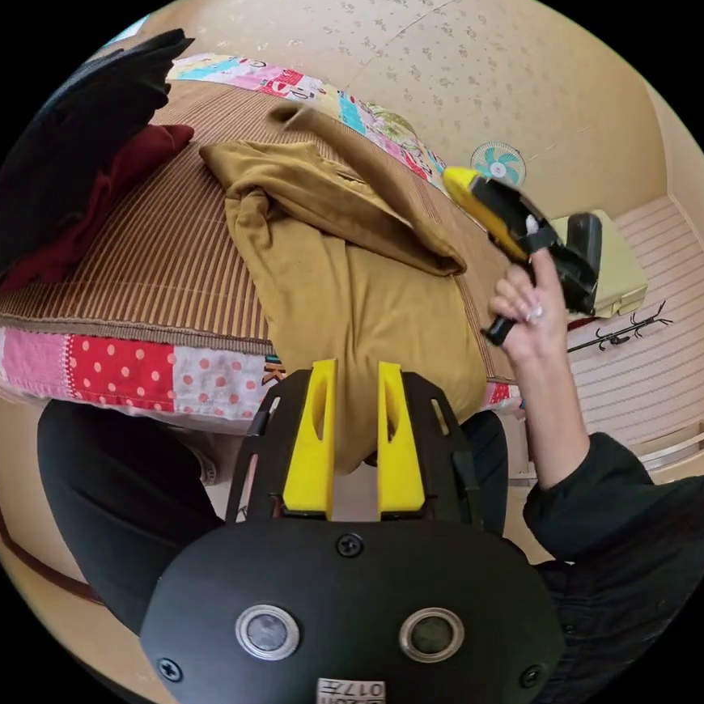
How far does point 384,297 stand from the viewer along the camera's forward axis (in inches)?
11.65

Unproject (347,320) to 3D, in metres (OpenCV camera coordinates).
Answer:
(-0.004, -0.031, 0.226)

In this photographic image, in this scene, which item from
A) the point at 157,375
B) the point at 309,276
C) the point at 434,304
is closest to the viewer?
the point at 157,375

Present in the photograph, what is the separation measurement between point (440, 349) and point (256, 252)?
278 millimetres

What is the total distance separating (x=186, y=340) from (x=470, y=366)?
402 mm

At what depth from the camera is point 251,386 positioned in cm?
18.9

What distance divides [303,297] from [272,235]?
82 mm

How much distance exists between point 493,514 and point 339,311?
1.362ft

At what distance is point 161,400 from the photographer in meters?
0.150

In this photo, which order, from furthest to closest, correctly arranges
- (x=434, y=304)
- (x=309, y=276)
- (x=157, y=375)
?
(x=434, y=304), (x=309, y=276), (x=157, y=375)

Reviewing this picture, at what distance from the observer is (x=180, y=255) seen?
0.173 meters

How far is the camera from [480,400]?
1.261 ft

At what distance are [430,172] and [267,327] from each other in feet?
3.692

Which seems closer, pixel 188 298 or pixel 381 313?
pixel 188 298

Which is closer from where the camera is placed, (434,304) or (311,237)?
(311,237)

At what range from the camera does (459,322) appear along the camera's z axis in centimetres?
40.1

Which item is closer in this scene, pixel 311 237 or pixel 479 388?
pixel 311 237

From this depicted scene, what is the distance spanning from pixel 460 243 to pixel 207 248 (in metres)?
0.693

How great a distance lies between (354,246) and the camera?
29.4cm

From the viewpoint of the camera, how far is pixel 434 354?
319mm

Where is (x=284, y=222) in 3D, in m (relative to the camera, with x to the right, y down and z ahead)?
(-0.077, -0.147, 0.233)

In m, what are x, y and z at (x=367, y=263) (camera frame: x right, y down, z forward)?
(0.021, -0.120, 0.298)

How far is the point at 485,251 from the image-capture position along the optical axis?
0.784 metres
